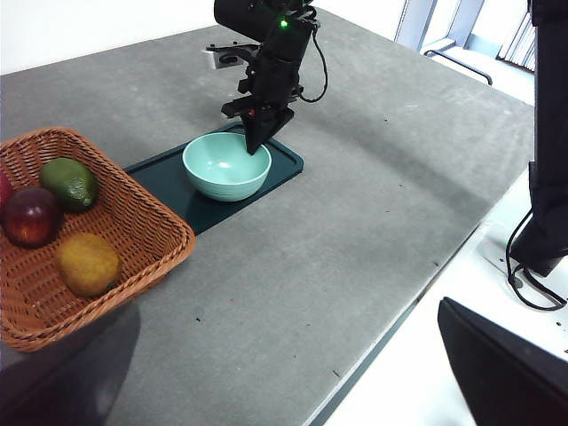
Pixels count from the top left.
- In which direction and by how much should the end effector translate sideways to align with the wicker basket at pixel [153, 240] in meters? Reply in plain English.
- 0.164 m left.
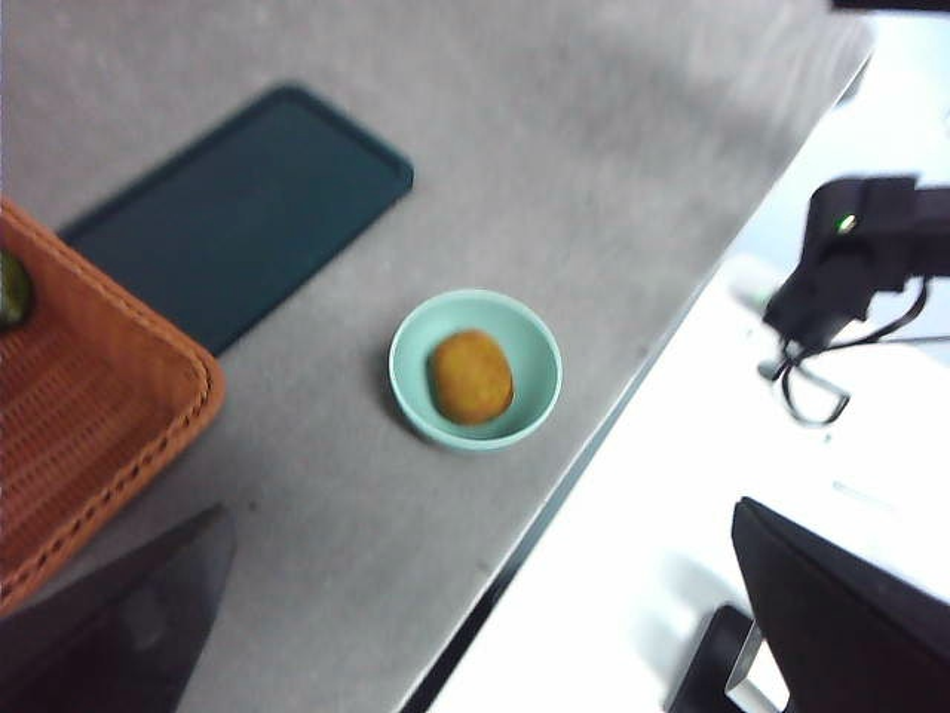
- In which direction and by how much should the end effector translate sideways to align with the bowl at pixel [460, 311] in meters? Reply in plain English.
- 0.020 m left.
